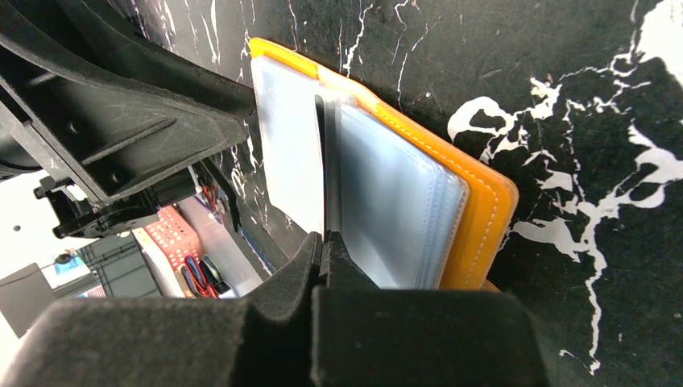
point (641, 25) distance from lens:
6.6 cm
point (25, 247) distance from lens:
35.0 cm
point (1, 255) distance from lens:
34.5 cm
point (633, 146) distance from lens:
7.5 cm
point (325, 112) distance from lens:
14.4 cm
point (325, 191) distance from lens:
15.9 cm
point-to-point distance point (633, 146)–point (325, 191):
11.0 cm
